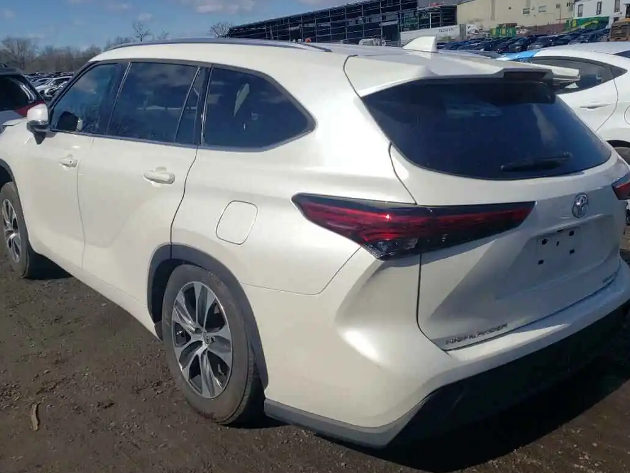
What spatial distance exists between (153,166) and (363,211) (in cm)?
142

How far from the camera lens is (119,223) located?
3.53 m

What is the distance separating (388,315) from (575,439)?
4.21 ft

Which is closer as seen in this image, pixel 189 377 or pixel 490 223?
pixel 490 223

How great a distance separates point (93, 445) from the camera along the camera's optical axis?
10.0 feet

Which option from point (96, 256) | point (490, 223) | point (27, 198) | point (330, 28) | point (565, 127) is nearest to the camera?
point (490, 223)

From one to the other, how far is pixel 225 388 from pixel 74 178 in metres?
1.81

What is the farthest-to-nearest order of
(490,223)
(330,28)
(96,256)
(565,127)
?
(330,28) > (96,256) > (565,127) > (490,223)

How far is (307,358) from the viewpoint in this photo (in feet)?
8.15

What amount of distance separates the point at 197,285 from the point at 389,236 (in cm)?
114

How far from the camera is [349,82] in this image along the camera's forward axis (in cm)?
260

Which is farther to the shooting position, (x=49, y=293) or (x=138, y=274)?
(x=49, y=293)

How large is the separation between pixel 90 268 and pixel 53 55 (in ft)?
210

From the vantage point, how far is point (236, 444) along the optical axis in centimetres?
302

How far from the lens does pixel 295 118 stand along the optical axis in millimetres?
2709

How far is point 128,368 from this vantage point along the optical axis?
3.81 metres

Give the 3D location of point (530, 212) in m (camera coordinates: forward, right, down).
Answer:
(2.44, 0.81, -0.09)

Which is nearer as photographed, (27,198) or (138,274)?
(138,274)

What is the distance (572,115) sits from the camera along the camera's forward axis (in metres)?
3.15

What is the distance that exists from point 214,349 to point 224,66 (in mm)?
1366

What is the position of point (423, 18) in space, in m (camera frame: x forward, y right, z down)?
(57.51, 9.66, -19.36)

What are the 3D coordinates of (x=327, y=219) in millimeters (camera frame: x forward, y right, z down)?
(2394, 47, -63)

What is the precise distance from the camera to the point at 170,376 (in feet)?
12.1
